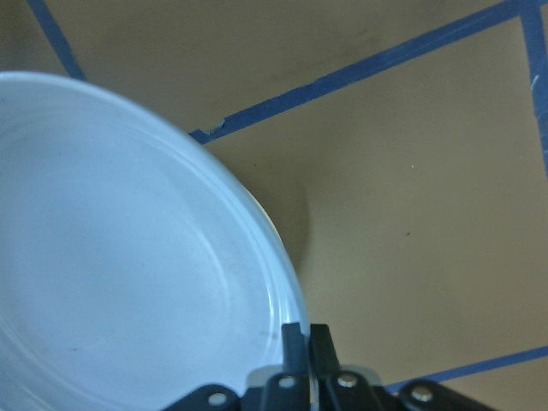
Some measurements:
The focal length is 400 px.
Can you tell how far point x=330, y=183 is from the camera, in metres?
It's roughly 0.251 m from the lens.
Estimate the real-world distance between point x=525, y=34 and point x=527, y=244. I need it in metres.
About 0.130 m.
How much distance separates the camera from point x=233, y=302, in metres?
0.204 m from the camera.
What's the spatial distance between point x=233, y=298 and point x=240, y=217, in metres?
Approximately 0.046 m.
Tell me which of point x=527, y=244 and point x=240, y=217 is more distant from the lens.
Point x=527, y=244 is further.
